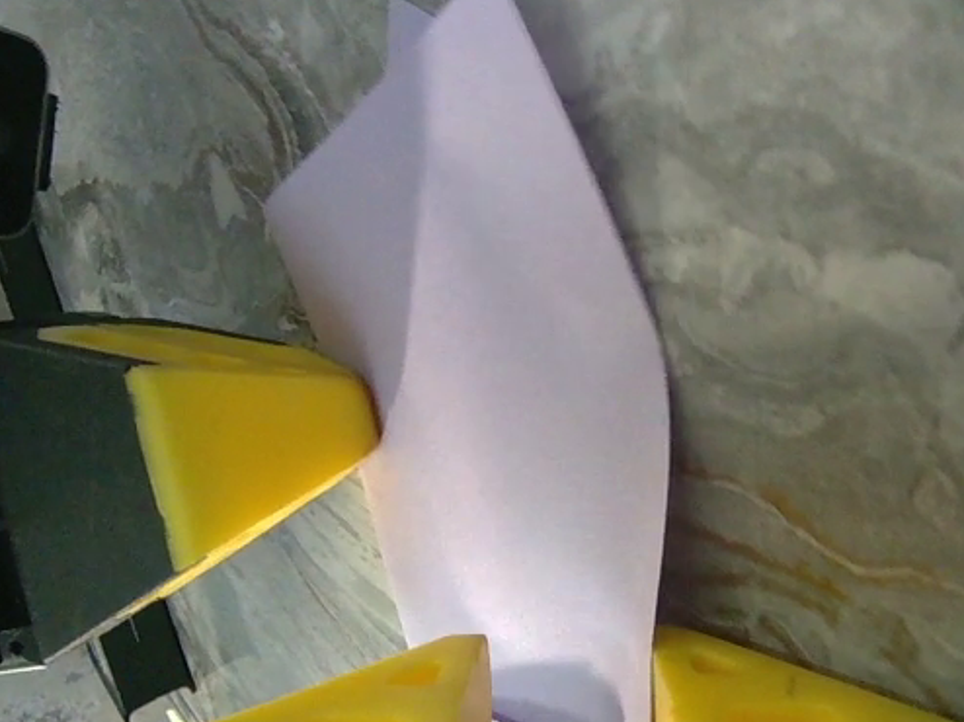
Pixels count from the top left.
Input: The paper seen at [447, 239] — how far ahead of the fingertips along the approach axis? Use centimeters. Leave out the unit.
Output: 3.6
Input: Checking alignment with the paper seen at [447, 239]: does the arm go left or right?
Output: left
